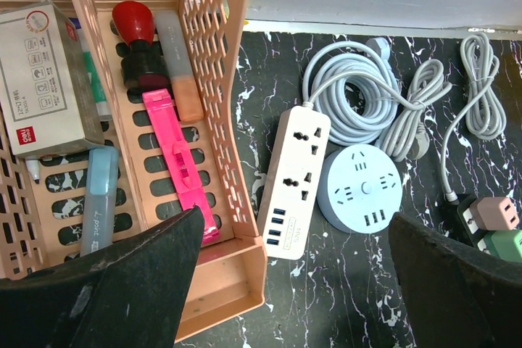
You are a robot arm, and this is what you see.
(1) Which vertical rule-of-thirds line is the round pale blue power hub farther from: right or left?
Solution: Left.
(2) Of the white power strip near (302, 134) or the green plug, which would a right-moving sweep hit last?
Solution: The green plug.
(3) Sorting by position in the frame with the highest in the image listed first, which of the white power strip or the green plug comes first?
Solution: The white power strip.
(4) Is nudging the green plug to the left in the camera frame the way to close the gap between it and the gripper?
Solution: Yes.
